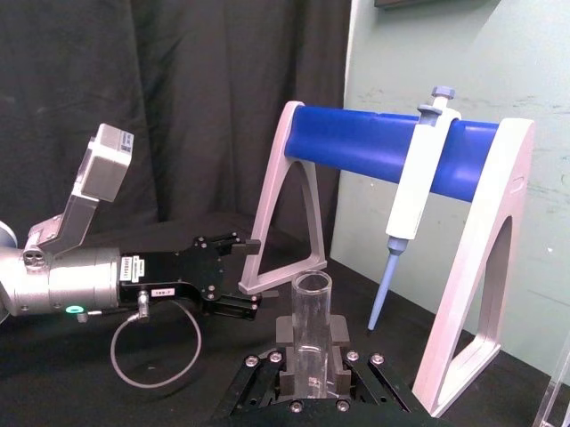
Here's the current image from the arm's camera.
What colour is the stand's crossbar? Bright blue
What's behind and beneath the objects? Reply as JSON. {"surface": "black covering", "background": ["dark curtain", "pale wall"]}
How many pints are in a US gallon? There are 8 US pints in a US gallon.
does the camera sit more than 50 cm from the spot at [429, 38]
Yes or no? yes
Find out if the test tube at [312, 315] is farther than 20 cm from the camera
Yes or no? no
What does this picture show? A gripper holds a clear tube in front of a stand with a pipette hanging on it, while a robot arm with another gripper reaches in from the left.
